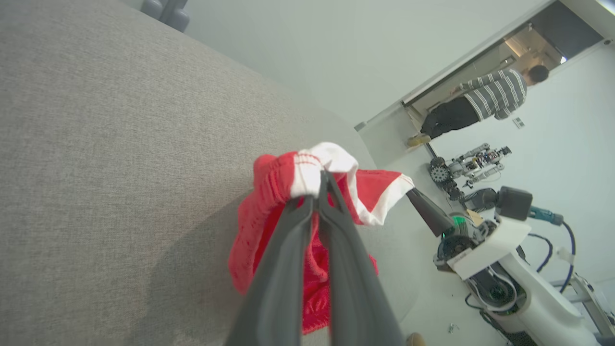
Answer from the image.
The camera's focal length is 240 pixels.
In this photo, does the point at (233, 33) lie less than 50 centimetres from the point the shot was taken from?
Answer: No
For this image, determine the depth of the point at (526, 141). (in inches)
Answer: About 121.7 inches
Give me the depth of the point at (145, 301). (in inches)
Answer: About 6.1 inches
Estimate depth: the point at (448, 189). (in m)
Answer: About 3.125 metres
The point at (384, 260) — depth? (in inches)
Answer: About 16.8 inches
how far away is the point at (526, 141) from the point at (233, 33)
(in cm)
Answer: About 399.7 centimetres
